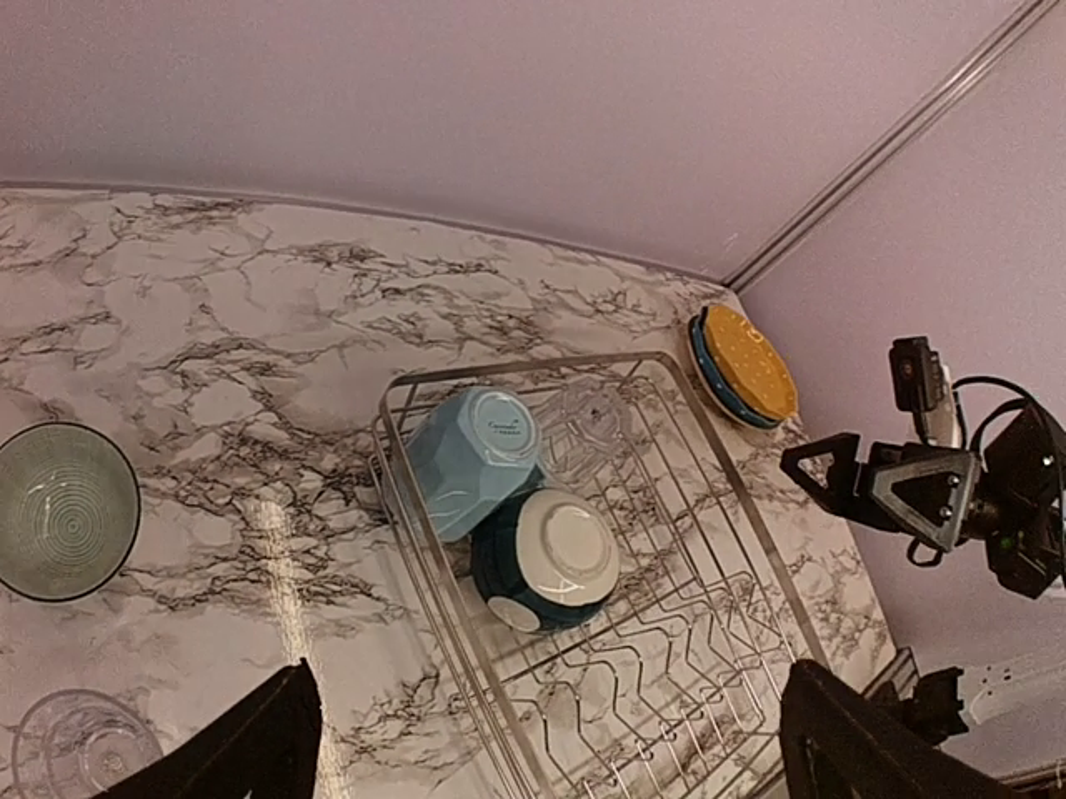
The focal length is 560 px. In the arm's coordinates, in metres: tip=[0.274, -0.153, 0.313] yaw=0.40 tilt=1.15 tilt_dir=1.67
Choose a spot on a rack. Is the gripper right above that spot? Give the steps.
Rack: pixel (653, 699)
Going straight down, the gripper lands at: (297, 729)
Gap right in the picture ≈ 0.304 m
Gap up in the picture ≈ 0.044 m
Picture right, in the arm's axes = (cos(yaw), sin(yaw)) = (cos(0.40), sin(0.40)) = (0.921, 0.389)
Picture up, in the arm's axes = (-sin(yaw), cos(yaw)) = (-0.389, 0.921)
Move = gap right * picture right + gap up * picture up = 0.304 * (0.921, 0.389) + 0.044 * (-0.389, 0.921) = (0.263, 0.159) m
Target = tip + move = (0.274, -0.153) + (0.263, 0.159) = (0.537, 0.006) m
Distance to move = sqrt(0.263^2 + 0.159^2) = 0.307 m
Lined up (within 0.02 m)? 0.307 >= 0.02, so no
